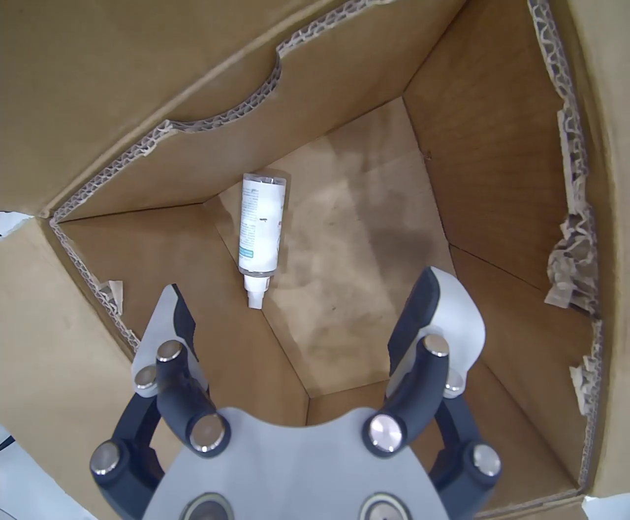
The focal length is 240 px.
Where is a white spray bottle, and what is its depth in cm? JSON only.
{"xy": [259, 226], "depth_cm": 22.5}
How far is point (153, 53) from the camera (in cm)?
7.3
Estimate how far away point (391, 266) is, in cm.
25.3
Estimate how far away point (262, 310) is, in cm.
29.5
